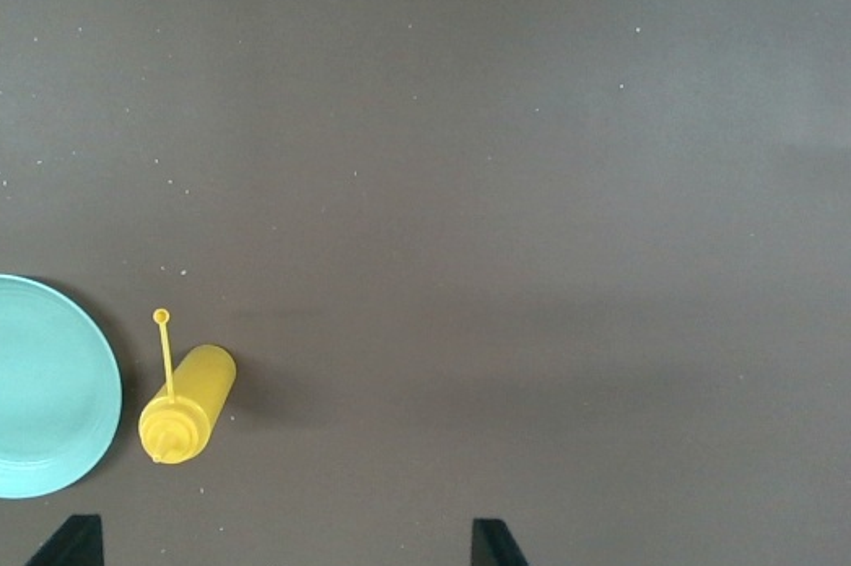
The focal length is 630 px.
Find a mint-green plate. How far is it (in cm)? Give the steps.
Pixel: (2, 378)
Endpoints: (3, 275), (3, 496)
Size in the image = 496 − 275 = 221 px
Actual size ≈ 19.6 cm
Depth = focal length × actual size ÷ size in the image = 630 × 19.6 ÷ 221 = 55.9 cm
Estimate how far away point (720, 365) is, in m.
0.569
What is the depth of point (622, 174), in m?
0.535
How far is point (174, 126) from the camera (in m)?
0.519
